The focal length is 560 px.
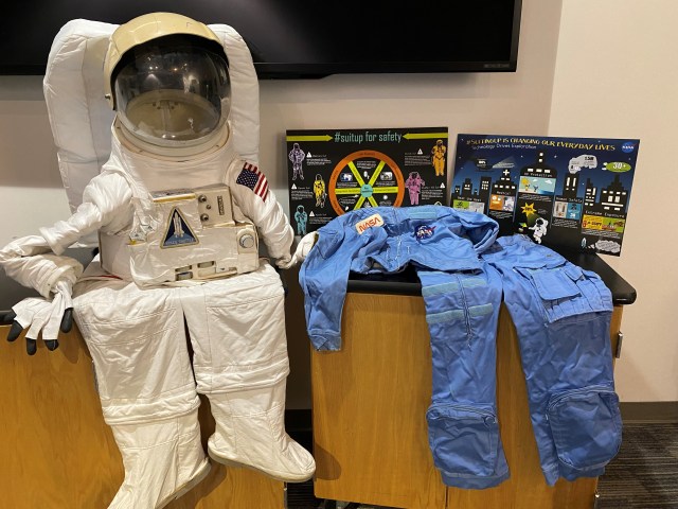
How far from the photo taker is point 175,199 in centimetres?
114

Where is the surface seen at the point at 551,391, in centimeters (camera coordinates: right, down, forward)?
(44, 29, 118)

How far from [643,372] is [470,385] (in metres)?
0.88

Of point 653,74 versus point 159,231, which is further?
point 653,74

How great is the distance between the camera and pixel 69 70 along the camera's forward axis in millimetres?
1202

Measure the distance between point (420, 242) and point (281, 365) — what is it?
1.40ft

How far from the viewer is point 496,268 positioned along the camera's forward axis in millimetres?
1239

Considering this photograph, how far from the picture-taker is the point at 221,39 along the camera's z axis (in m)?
1.26

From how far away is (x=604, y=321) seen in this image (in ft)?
3.77

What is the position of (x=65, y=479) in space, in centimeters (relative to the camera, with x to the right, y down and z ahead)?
(-62, 51, 127)

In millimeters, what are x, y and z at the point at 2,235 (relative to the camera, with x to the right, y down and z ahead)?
(-937, -52, 1571)

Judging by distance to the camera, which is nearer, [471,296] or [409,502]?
[471,296]

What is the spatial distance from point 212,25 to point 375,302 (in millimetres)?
732

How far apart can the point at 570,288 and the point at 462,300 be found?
22cm

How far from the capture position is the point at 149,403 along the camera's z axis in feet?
3.80

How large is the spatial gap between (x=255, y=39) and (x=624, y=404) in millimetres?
1550

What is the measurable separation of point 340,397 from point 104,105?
2.79 feet

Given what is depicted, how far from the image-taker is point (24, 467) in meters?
1.25

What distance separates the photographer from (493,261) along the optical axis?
1.27m

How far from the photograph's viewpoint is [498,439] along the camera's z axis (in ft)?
3.96
